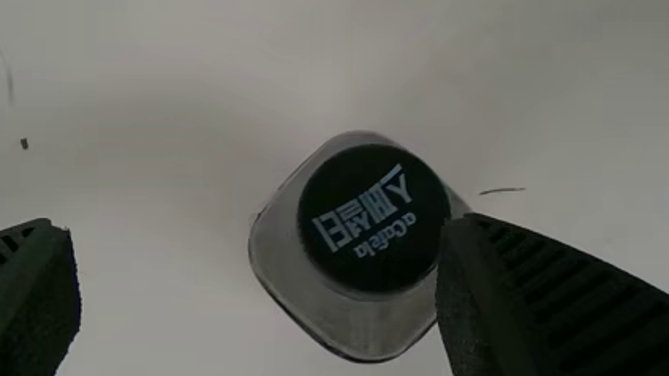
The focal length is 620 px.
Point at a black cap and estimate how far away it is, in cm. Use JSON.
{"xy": [374, 204], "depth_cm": 15.4}
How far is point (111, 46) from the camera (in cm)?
34.9
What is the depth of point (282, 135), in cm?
33.3
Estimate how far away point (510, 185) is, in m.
0.321
